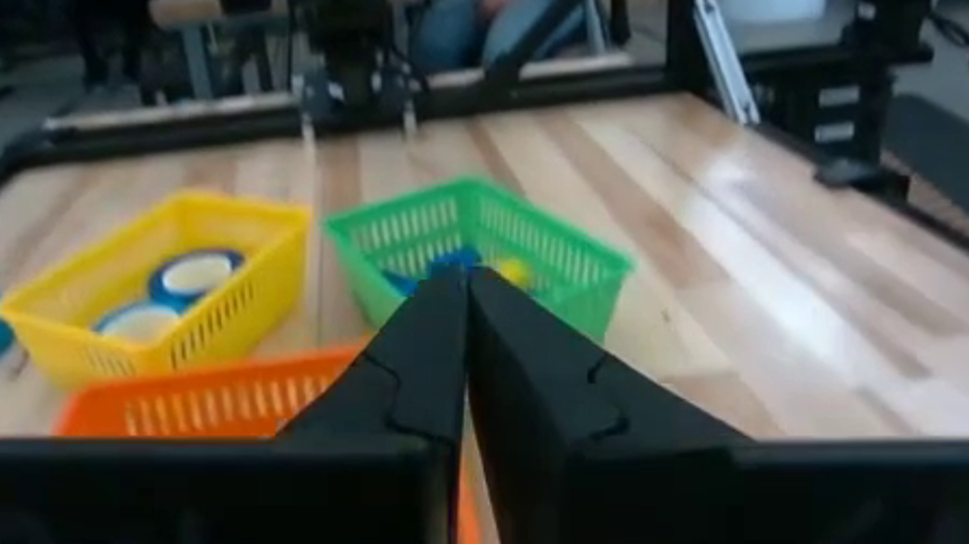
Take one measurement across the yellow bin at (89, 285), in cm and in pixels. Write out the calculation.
Actual size ~ 16.3 cm
Opposite edges: (46, 371), (308, 218)
Apparent size = sqrt((308 - 46)**2 + (371 - 218)**2) = 303 px
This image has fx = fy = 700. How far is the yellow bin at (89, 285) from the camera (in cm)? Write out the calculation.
Distance from the camera = focal length * actual size / apparent size = 700 * 16.3 / 303 = 37.7 cm
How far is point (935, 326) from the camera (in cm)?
36.6
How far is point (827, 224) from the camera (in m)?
0.48
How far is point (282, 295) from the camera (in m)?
0.42
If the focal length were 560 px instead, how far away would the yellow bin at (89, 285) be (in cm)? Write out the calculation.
Distance from the camera = focal length * actual size / apparent size = 560 * 16.3 / 303 = 30.1 cm
